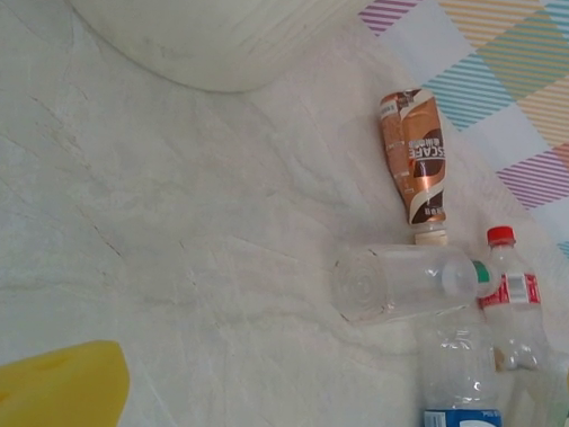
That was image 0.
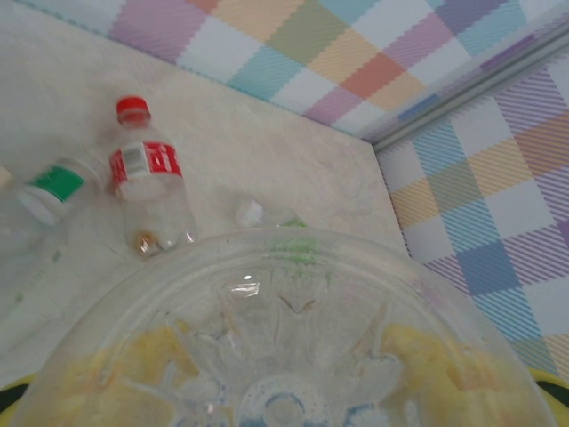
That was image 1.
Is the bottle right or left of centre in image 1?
left
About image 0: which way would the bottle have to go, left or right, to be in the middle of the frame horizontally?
left
